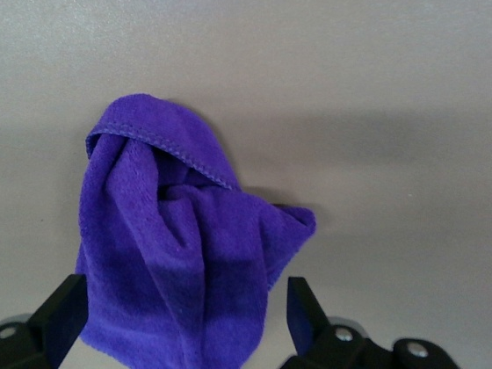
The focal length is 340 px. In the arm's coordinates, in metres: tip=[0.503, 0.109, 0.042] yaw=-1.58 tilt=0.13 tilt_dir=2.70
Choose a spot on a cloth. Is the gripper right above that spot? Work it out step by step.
Cloth: at (167, 247)
Going straight down, the gripper lands at: (190, 283)
Gap right in the picture: about -0.009 m
Gap up in the picture: about 0.022 m
Picture right, in the arm's axes = (cos(yaw), sin(yaw)) = (cos(-1.58), sin(-1.58)) = (-0.009, -1.000)
Picture up, in the arm's axes = (-sin(yaw), cos(yaw)) = (1.000, -0.009)
Move = gap right * picture right + gap up * picture up = -0.009 * (-0.009, -1.000) + 0.022 * (1.000, -0.009) = (0.022, 0.009) m
New position = tip + move = (0.503, 0.109) + (0.022, 0.009) = (0.525, 0.118) m
Distance to move = sqrt(0.022^2 + 0.009^2) = 0.024 m
Lined up (within 0.02 m)? 0.024 >= 0.02, so no
